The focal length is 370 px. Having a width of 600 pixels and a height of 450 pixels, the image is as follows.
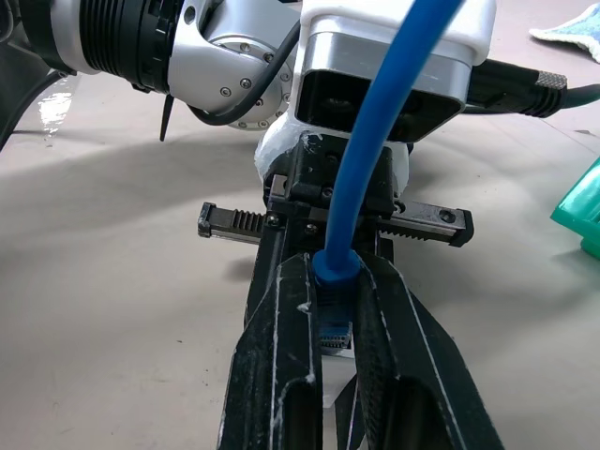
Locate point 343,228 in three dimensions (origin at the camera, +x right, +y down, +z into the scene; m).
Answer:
(0.009, 0.001, 0.074)

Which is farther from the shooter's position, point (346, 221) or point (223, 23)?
point (223, 23)

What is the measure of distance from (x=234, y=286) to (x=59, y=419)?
0.241 feet

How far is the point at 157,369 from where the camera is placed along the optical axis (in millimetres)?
132

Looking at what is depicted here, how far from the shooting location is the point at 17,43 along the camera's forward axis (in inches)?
7.64

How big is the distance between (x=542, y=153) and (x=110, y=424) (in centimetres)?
26.0

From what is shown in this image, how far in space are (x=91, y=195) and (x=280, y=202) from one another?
0.135 metres

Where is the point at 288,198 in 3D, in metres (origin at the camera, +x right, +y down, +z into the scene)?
(-0.002, -0.009, 0.121)

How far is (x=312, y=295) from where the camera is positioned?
0.240ft

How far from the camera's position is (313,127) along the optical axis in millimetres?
132

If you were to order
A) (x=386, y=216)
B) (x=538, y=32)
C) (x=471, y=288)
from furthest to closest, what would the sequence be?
(x=538, y=32), (x=471, y=288), (x=386, y=216)

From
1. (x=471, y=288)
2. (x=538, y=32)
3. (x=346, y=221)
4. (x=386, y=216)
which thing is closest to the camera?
(x=346, y=221)

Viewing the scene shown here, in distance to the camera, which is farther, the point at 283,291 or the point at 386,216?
the point at 386,216

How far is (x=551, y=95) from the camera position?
14.3 cm

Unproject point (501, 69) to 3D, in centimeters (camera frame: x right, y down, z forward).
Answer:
(7.7, -5.9, 13.8)

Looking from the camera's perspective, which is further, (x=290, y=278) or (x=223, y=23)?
(x=223, y=23)

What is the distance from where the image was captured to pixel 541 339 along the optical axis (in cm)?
13.5

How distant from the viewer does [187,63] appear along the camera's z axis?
168 mm

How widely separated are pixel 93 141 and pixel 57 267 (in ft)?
0.367

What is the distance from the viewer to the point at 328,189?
119 millimetres

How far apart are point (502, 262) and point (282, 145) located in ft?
0.355

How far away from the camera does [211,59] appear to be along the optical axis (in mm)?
166

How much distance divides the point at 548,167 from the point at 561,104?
8.0 centimetres
